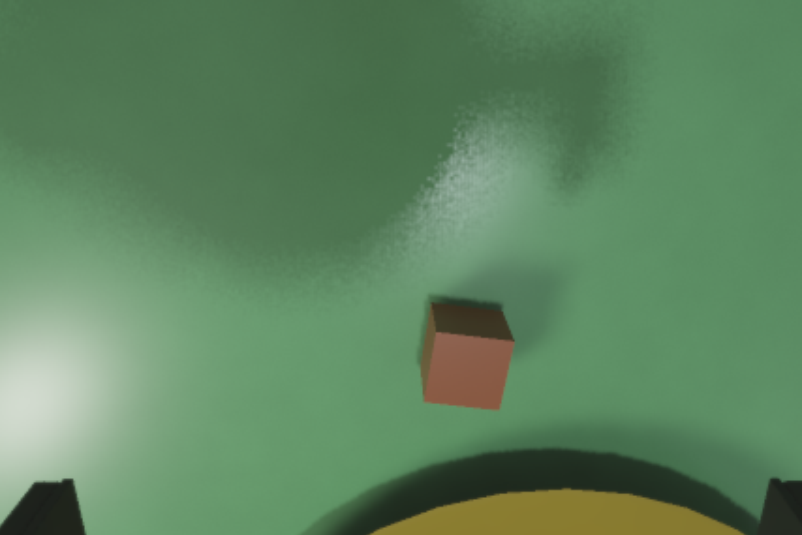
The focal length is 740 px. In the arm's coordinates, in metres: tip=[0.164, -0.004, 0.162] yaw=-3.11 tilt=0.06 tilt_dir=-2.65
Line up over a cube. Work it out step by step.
Cube: pixel (466, 357)
Going straight down, the gripper lands at: (400, 244)
Offset right in the picture ≈ 0.018 m
Offset up in the picture ≈ -0.028 m
Picture right, in the arm's axes = (cos(yaw), sin(yaw)) = (cos(-3.11), sin(-3.11)) = (-1.000, -0.032)
Picture up, in the arm's axes = (-sin(yaw), cos(yaw)) = (0.032, -1.000)
Move = offset right · picture right + offset up · picture up = 0.018 · (-1.000, -0.032) + (-0.028) · (0.032, -1.000) = (-0.019, 0.027) m
Goal = tip + move = (0.164, -0.004) + (-0.019, 0.027) = (0.145, 0.023) m
Distance to move = √((-0.019)² + 0.027²) = 0.033 m
Lined up to begin with (within 0.02 m)? 0.033 ≥ 0.02, so no
